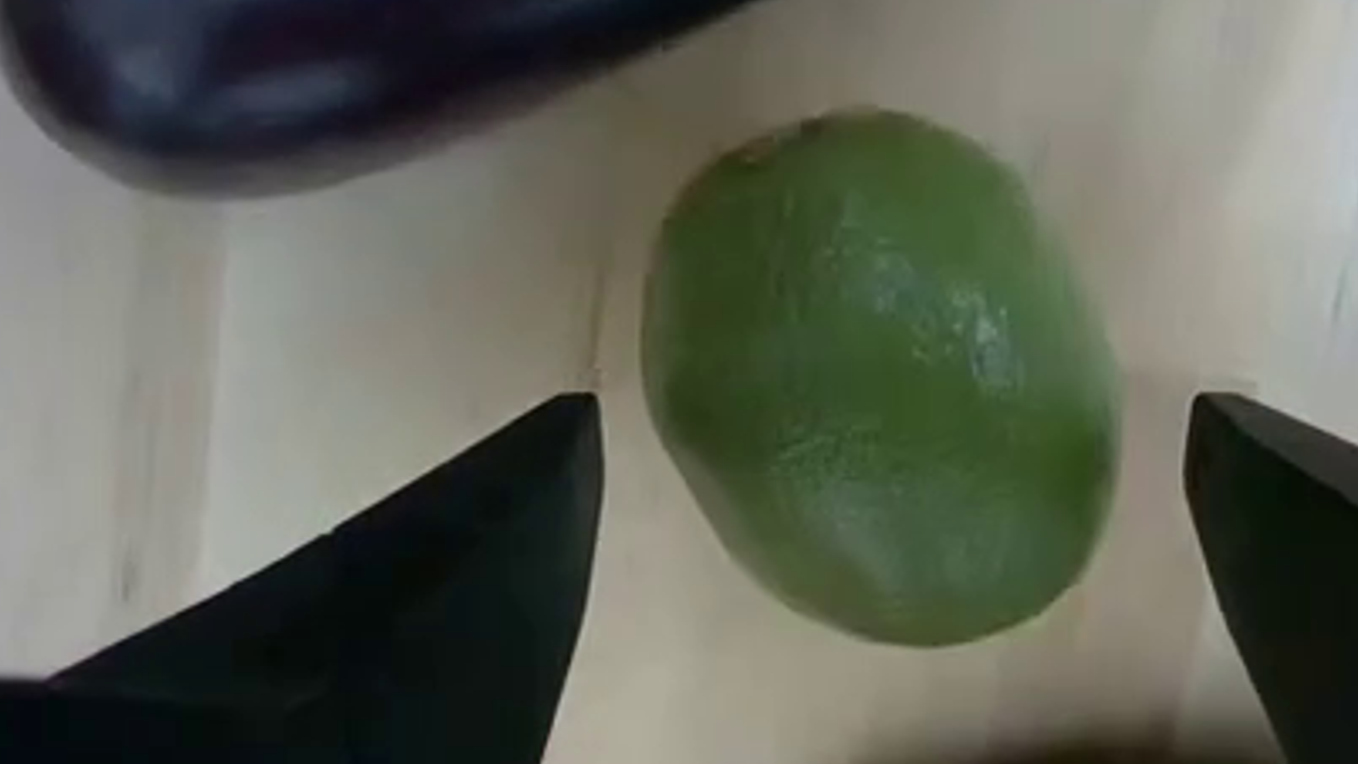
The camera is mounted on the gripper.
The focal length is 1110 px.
In reality, the green fruit is 44 millimeters wide.
